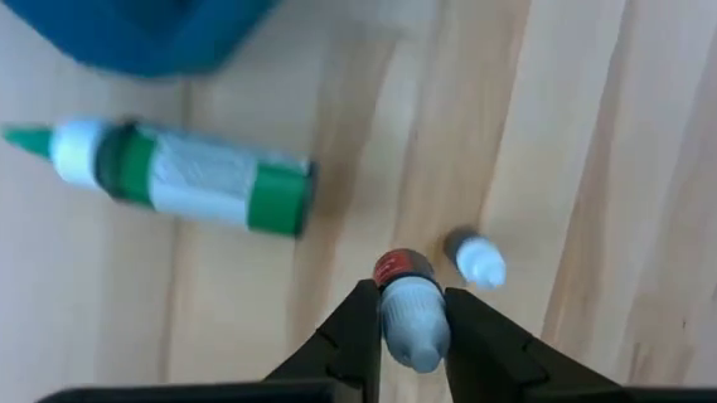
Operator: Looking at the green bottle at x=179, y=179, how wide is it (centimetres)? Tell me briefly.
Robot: The true width of the green bottle at x=179, y=179 is 3.1 cm.
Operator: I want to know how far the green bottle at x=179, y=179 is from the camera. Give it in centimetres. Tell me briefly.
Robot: The green bottle at x=179, y=179 has a depth from the camera of 15.0 cm.
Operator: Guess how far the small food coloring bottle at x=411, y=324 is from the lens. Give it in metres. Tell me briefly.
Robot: The small food coloring bottle at x=411, y=324 has a depth from the camera of 0.087 m.
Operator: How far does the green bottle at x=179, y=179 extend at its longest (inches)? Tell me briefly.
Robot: Physically, the green bottle at x=179, y=179 is about 4.8 in in length.
